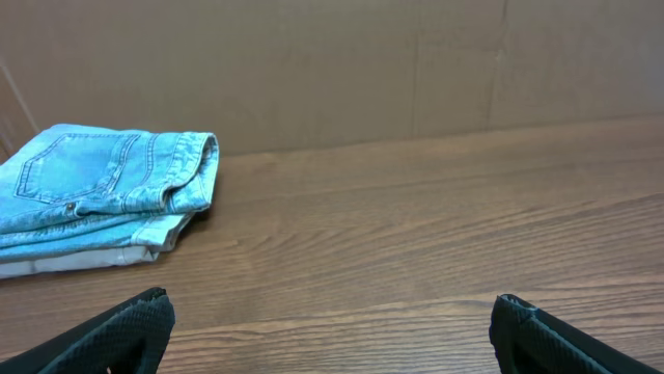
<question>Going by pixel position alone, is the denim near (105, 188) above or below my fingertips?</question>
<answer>Above</answer>
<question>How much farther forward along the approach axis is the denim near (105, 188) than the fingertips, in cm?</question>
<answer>Around 28.1 centimetres</answer>
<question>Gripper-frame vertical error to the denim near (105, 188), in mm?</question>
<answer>Down: 101 millimetres</answer>
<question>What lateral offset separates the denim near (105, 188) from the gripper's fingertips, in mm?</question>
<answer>Left: 268 millimetres</answer>
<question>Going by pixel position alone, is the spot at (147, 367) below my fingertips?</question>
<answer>Yes</answer>
